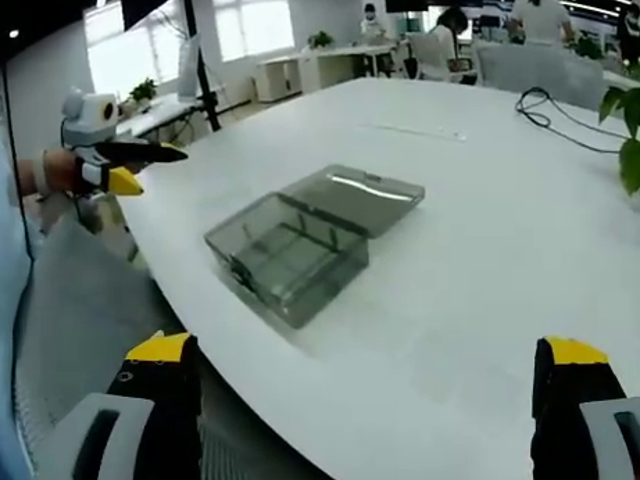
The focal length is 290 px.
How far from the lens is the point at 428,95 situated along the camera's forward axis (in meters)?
0.849

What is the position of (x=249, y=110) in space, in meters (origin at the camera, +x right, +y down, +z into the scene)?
(-1.217, -2.062, 4.369)

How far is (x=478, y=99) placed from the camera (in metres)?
0.762

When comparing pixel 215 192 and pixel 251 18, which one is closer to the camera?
pixel 215 192

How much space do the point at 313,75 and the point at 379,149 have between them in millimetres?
3703

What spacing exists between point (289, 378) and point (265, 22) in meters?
5.756

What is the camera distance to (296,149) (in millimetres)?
624

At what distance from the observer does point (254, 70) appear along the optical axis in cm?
454.9

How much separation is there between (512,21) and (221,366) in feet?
8.494

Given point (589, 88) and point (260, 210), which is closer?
point (260, 210)

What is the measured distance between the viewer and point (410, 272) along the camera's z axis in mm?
296

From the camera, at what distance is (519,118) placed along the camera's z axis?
594 mm

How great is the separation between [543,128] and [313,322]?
697 millimetres

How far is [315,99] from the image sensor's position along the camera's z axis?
101.3 centimetres

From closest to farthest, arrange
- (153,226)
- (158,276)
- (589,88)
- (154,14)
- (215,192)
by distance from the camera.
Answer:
(158,276) → (153,226) → (215,192) → (589,88) → (154,14)

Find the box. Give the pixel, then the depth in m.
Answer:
(286,253), 0.357 m

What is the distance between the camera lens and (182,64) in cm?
90.6

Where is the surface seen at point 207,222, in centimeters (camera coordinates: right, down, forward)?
(-18.3, -2.4, 45.1)
